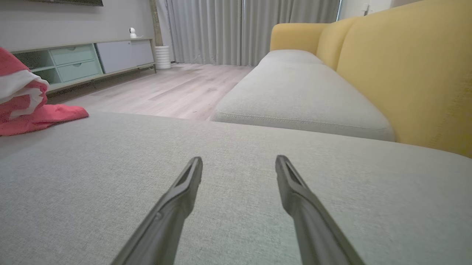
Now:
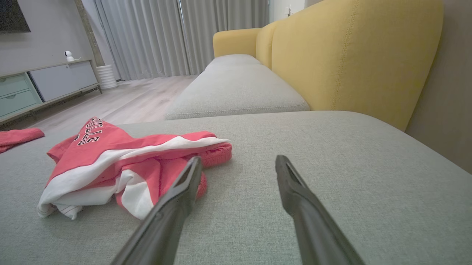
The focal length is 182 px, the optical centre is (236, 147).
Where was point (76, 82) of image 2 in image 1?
[135, 59]
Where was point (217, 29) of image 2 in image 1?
[278, 21]
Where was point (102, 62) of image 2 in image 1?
[161, 43]
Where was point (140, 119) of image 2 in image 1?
[186, 105]
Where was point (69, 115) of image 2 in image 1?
[124, 89]
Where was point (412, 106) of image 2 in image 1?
out of view
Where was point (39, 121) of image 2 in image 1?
[98, 90]
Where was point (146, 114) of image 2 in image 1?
[192, 100]
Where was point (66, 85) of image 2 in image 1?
[125, 61]
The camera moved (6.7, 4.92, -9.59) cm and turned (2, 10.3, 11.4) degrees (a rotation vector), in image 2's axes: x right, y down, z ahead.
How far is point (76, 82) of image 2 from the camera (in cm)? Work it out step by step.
Match in image 1: (135, 59)
Lens distortion: too large to triangulate
Depth by eye: about 227.0 cm
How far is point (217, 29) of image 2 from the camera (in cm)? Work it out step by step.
Match in image 1: (278, 21)
Lens distortion: small
Corrected for the turn = (278, 21) rotated by (-2, -10.3, -11.4) degrees = (220, 29)
Shift in x = 220 - 217 = 3 px, too small to triangulate
Depth by eye: about 328.6 cm
